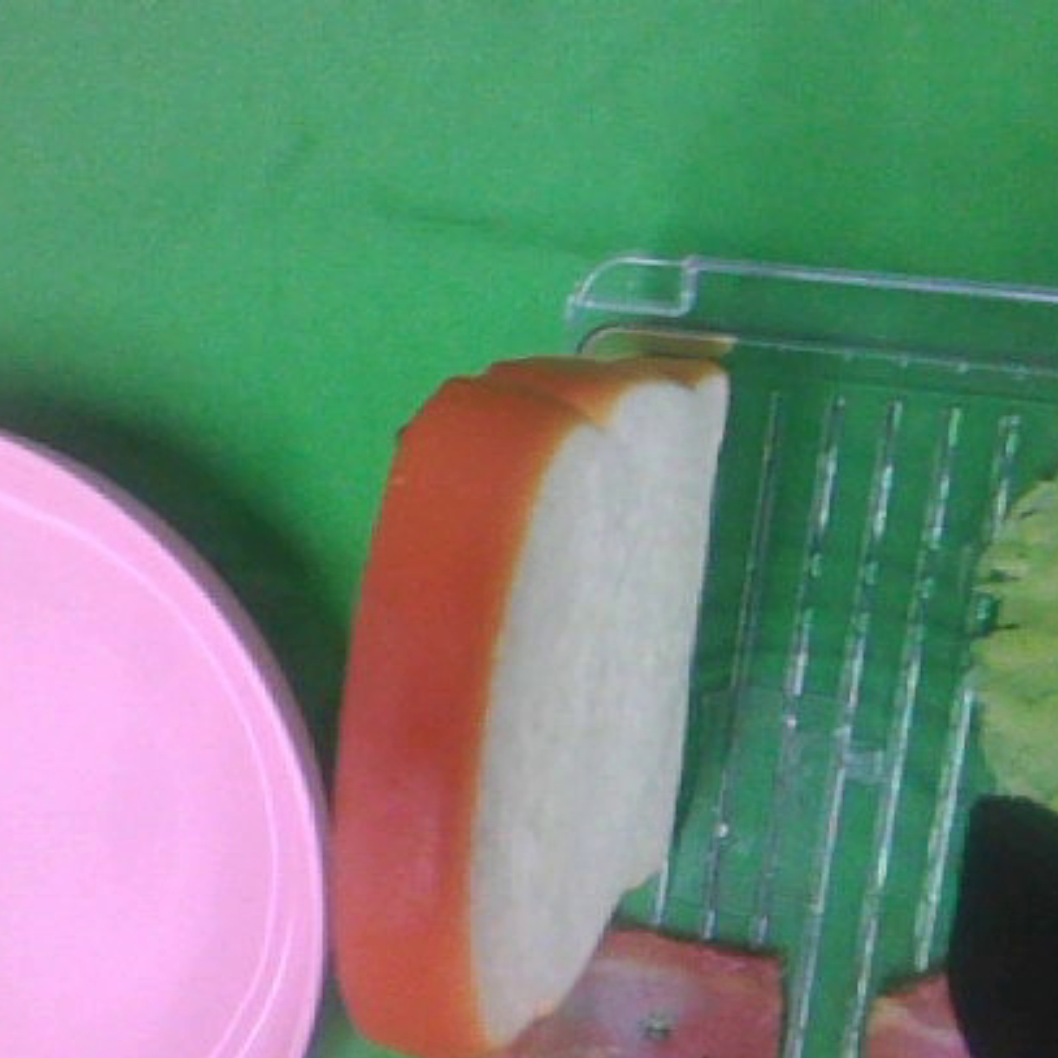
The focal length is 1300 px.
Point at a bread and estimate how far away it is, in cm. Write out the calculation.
Pixel: (547, 687)
Edge pixels: (469, 1057), (560, 361)
Size in the image = sqrt((560 - 469)^2 + (1057 - 361)^2) = 702 px
Real size: about 9.3 cm
Distance from the camera = focal length * real size / size in the image = 1300 * 9.3 / 702 = 17.2 cm
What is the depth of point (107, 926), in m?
0.32
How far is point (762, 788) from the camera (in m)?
0.28
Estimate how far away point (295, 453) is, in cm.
29.4
